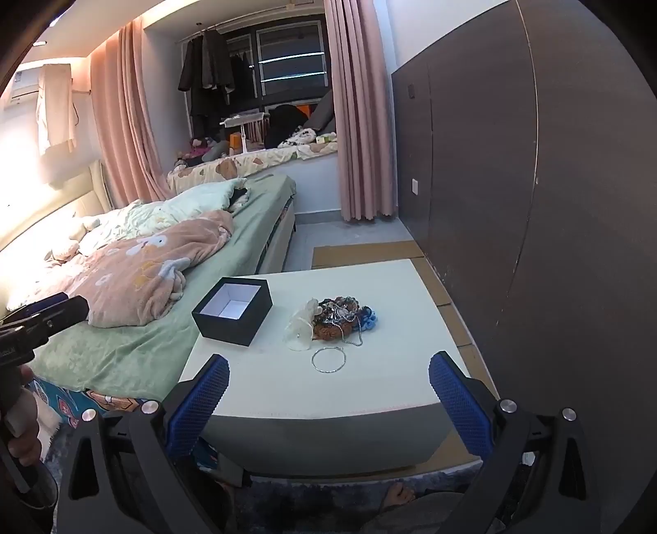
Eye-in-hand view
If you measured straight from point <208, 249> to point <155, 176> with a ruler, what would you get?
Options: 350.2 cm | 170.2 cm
170.2 cm
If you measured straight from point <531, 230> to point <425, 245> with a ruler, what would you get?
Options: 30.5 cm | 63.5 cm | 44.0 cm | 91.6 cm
91.6 cm
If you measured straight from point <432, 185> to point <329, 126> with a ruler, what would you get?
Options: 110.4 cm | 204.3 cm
110.4 cm
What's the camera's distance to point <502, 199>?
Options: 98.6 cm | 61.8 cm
61.8 cm
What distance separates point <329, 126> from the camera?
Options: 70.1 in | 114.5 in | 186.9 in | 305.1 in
70.1 in
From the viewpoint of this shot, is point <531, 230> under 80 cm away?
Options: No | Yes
Yes
